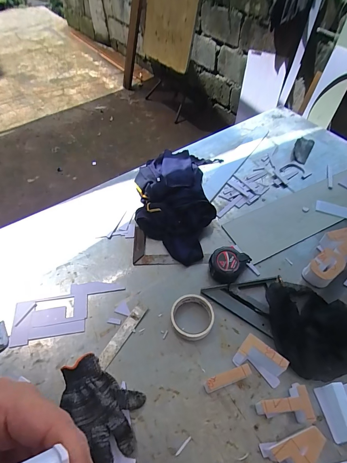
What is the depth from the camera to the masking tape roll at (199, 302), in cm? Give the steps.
Edge pixels: (193, 294), (193, 341)
True size across the line of sight ≈ 9.8 cm
Apparent size = 341 − 294 = 47 px
Focal length ≈ 280 px
Depth = focal length × true size ÷ apparent size = 280 × 9.8 ÷ 47 = 58.4 cm
